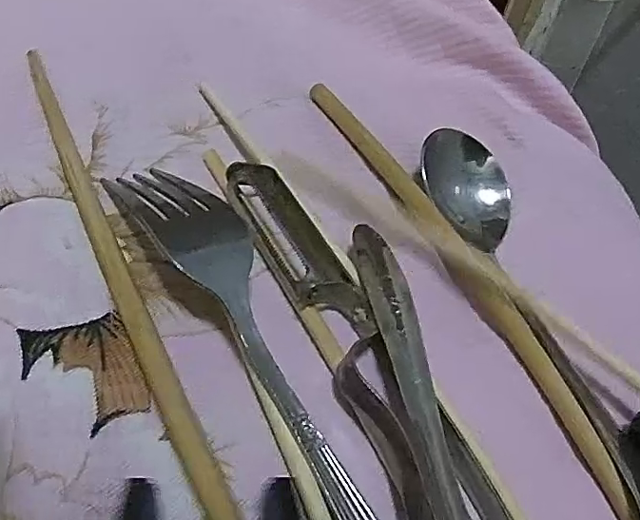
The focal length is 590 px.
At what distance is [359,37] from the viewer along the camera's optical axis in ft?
0.90

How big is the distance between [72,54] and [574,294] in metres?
0.21

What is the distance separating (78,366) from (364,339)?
0.241ft

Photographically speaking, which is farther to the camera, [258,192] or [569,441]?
[258,192]

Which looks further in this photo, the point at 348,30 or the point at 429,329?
the point at 348,30

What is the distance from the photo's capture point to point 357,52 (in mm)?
265

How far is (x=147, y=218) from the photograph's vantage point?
6.07 inches

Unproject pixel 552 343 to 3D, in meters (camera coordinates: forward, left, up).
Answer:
(0.169, -0.072, -0.023)

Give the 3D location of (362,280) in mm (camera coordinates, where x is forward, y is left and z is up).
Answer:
(162, -12, -6)

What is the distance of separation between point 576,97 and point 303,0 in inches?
30.18

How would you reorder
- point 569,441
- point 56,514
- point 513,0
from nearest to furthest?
point 56,514, point 569,441, point 513,0

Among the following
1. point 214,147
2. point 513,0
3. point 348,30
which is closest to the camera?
point 214,147

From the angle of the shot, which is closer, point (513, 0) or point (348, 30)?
point (348, 30)

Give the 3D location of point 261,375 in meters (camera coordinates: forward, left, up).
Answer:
(0.138, 0.014, -0.028)

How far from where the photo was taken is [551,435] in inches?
5.92

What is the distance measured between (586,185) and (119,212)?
0.20 meters

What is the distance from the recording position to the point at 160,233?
14.8 cm

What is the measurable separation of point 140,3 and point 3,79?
0.287ft

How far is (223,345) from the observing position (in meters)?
0.14

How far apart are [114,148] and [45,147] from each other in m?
0.02

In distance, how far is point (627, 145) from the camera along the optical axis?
79.9cm

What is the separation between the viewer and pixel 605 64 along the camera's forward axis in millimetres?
824

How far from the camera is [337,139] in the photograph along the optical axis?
0.711ft
